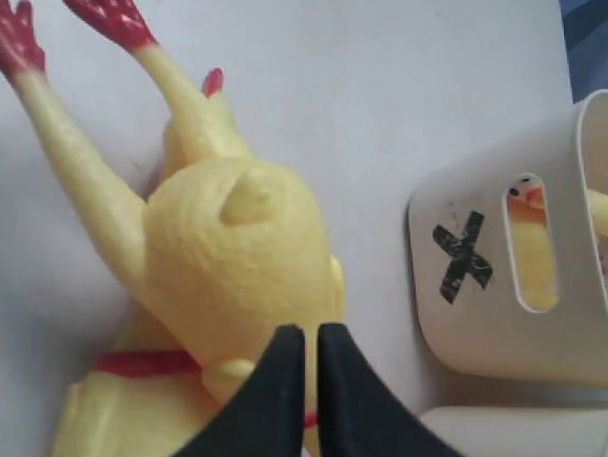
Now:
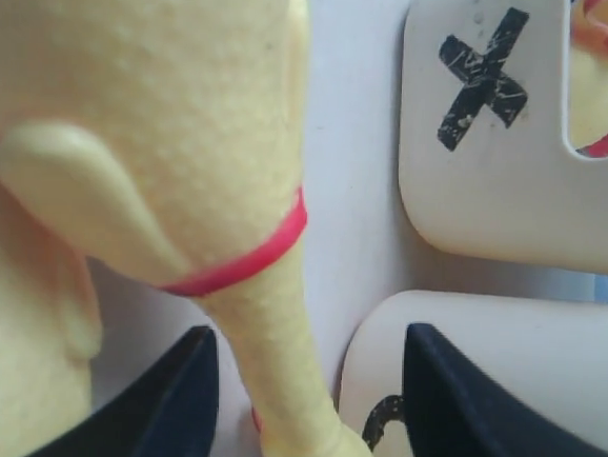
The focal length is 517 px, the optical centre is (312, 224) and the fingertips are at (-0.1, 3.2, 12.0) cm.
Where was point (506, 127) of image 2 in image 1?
[482, 288]
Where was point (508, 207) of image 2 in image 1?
[494, 343]
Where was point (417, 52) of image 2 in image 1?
[418, 234]
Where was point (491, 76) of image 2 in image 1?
[468, 254]
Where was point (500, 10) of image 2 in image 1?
[466, 211]
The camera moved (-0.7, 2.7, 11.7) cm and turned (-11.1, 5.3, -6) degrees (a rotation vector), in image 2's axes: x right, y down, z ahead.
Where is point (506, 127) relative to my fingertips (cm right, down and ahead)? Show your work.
In image 1: (482, 288)
Lens distortion: small
Corrected for the turn = (482, 288) rotated by (11.1, -5.3, 6) degrees = (427, 202)
Shift in x = 427 - 506 = -79 px
Pixels from centre = 427 - 312 = 115 px
Depth = (focal length * move right - pixels from centre * move ahead) / shift = (517 * (-0.7) - 115 * 11.7) / (-79) = (-361.9 - 1345.5) / (-79) = -1707.4 / (-79) = 21.6 cm
Right of the camera = (x - centre x) * depth / focal length = (506 - 312) * 21.6 / 517 = 8.1 cm
Down from the camera = (y - centre y) * depth / focal length = (127 - 224) * 21.6 / 517 = -4.1 cm
From the fingertips = (right, down, depth) - fingertips = (8.1, -4.1, 21.6) - (-0.1, 3.2, 12.0) = (8.2, -7.3, 9.6) cm
Would the fingertips close on that exact spot? no
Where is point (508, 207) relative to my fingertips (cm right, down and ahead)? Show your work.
In image 1: (494, 343)
Lens distortion: small
Corrected for the turn = (494, 343) rotated by (11.1, -5.3, 6) degrees = (430, 254)
Shift in x = 430 - 508 = -78 px
Pixels from centre = 430 - 312 = 118 px
Depth = (focal length * move right - pixels from centre * move ahead) / shift = (517 * (-0.7) - 118 * 11.7) / (-78) = (-361.9 - 1380.6) / (-78) = -1742.5 / (-78) = 22.3 cm
Right of the camera = (x - centre x) * depth / focal length = (508 - 312) * 22.3 / 517 = 8.5 cm
Down from the camera = (y - centre y) * depth / focal length = (207 - 224) * 22.3 / 517 = -0.7 cm
From the fingertips = (right, down, depth) - fingertips = (8.5, -0.7, 22.3) - (-0.1, 3.2, 12.0) = (8.6, -3.9, 10.3) cm
Would the fingertips close on that exact spot? no
